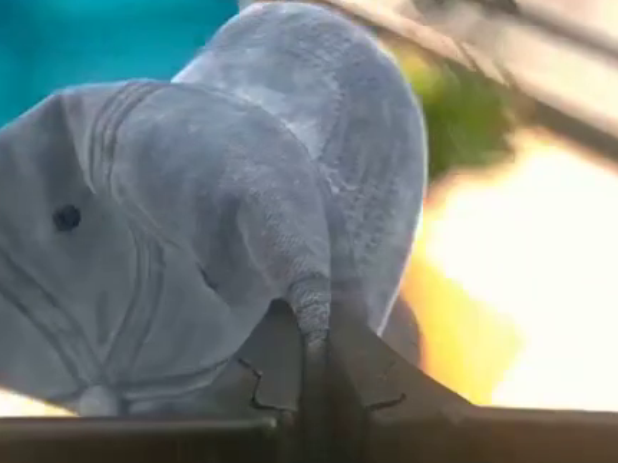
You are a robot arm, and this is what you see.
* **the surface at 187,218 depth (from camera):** 4.7 inches.
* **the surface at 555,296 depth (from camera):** 13.4 inches.
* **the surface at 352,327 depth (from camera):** 3.5 inches.
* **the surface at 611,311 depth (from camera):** 13.2 inches.
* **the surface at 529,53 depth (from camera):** 16.5 inches.
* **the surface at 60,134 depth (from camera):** 5.0 inches.
